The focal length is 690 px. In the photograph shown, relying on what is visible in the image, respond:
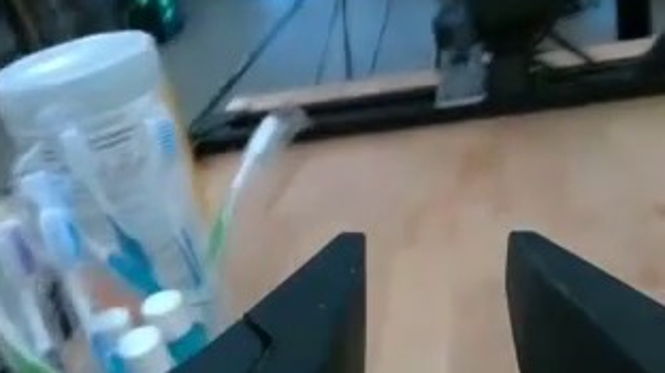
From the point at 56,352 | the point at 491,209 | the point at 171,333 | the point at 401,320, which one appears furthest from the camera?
the point at 491,209

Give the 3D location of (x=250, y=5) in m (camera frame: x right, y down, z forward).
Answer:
(-0.597, -1.331, 5.015)

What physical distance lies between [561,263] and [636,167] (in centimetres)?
53.4

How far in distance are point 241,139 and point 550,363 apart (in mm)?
735

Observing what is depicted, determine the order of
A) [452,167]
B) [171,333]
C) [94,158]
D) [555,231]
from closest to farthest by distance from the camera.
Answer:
[171,333] < [94,158] < [555,231] < [452,167]

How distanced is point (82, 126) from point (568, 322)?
0.39 m

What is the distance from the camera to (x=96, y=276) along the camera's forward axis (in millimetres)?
412

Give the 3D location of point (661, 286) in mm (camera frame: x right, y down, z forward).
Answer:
(214, 65, 443)

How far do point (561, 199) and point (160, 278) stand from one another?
1.042 feet

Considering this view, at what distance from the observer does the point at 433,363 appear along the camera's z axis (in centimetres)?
43.6

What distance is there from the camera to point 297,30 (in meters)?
4.31

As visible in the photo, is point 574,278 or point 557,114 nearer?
point 574,278

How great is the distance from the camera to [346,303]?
0.271 feet

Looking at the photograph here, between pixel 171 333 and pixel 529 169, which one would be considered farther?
pixel 529 169

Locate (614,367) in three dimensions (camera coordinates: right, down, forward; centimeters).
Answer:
(2.8, 1.8, 6.9)

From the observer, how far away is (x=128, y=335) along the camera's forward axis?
368 mm

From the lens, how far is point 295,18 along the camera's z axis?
454.5cm

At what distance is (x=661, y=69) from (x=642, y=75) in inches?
0.78

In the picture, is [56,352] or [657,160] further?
[657,160]

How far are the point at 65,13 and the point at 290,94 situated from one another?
13.657ft

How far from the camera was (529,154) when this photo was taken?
2.090 feet

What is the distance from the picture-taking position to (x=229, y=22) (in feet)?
15.83

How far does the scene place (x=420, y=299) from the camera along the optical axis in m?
0.49
